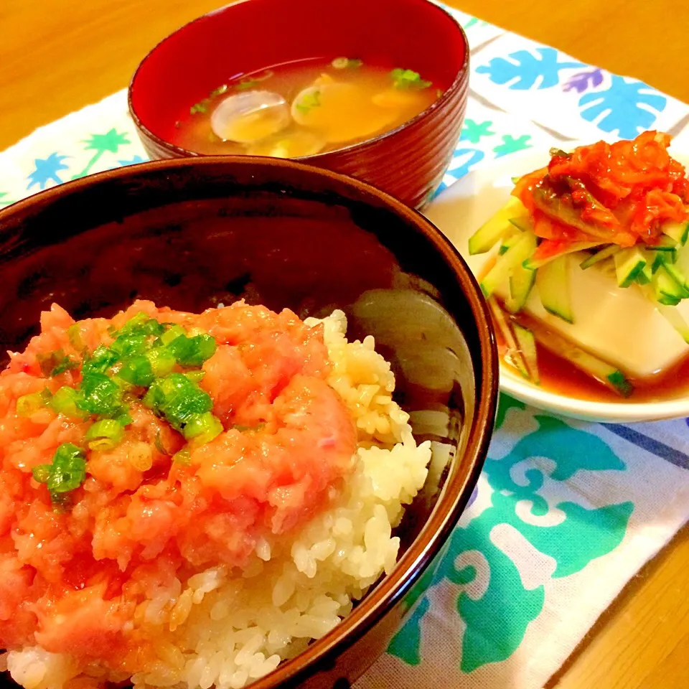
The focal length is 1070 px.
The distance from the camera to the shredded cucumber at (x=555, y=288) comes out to 33.4 cm.
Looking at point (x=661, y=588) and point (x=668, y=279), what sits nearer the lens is point (x=661, y=588).
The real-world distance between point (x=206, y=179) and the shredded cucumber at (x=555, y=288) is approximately 11.9 cm.
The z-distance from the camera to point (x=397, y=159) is 32.5 cm.
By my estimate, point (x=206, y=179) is 27.7 cm from the camera.
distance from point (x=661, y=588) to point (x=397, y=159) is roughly 14.5 cm
